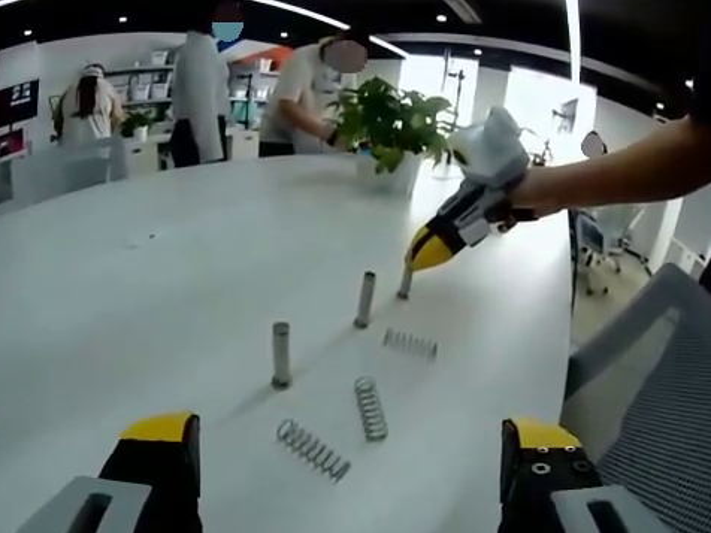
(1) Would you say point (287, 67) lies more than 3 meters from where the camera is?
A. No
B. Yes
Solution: A. No
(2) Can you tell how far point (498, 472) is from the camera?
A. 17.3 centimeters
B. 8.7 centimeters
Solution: A. 17.3 centimeters
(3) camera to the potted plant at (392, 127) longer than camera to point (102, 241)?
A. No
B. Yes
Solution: B. Yes
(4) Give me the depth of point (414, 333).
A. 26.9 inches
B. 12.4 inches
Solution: B. 12.4 inches
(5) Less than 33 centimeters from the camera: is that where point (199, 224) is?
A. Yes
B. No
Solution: B. No
